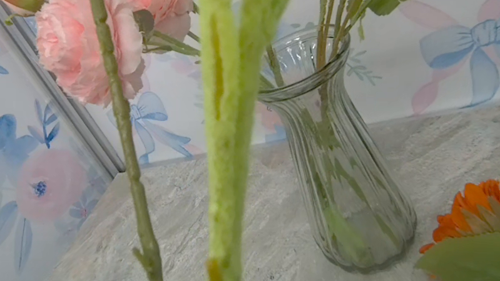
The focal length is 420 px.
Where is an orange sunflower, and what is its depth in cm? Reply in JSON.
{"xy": [485, 211], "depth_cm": 34.6}
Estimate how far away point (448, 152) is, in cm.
49.8
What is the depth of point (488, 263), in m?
0.334
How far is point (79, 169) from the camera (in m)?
0.848
